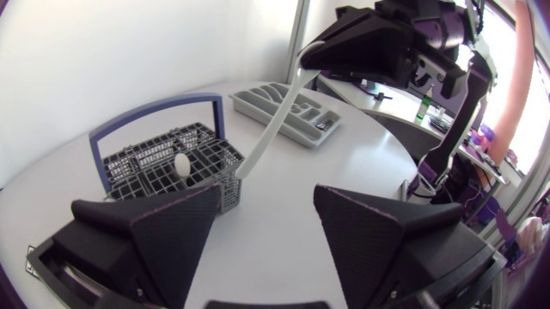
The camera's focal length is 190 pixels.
Input: What's the spatial distance between the point at (265,272) and the point at (382,75) in centimetres?
Output: 31.6
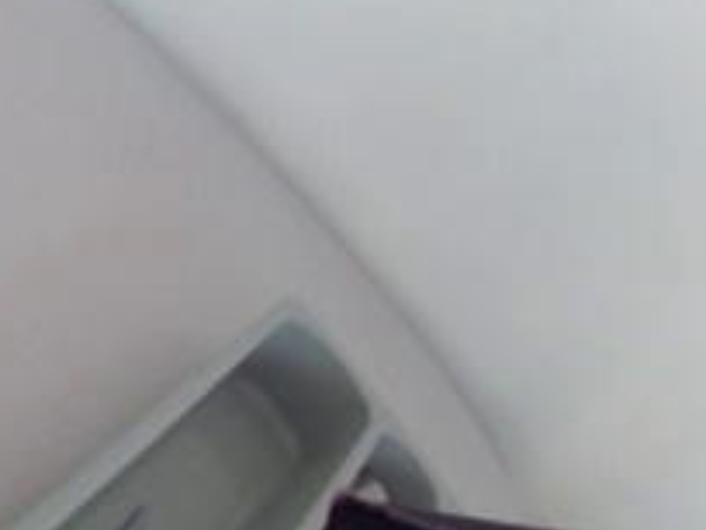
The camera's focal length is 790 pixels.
Input: What's the spatial distance between the point at (669,226) and the point at (455,386) in centimetres?
Output: 23.3
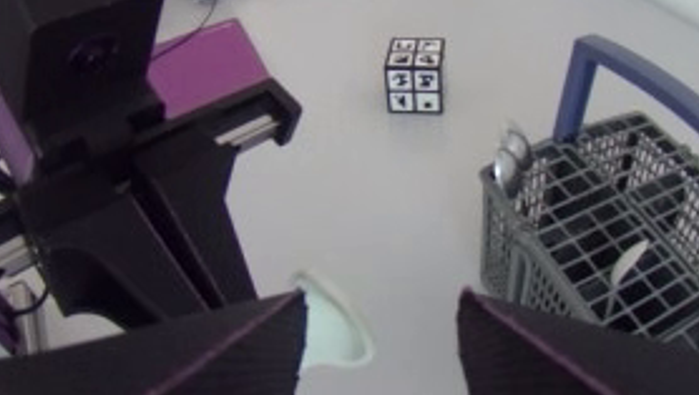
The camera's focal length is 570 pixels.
Input: What's the spatial distance between the point at (619,51) and the small patterned cube at (418,74) in centimetres?
Output: 30.1
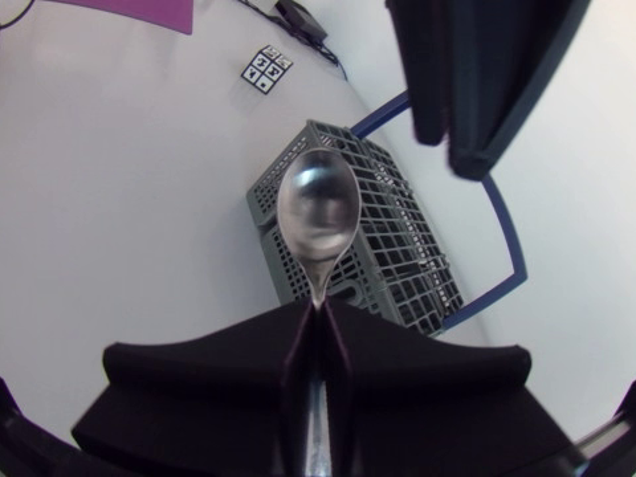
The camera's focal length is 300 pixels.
Input: What's the spatial distance between the basket at (366,259) and the spoon at (317,211) in centimetres?
Output: 13.1
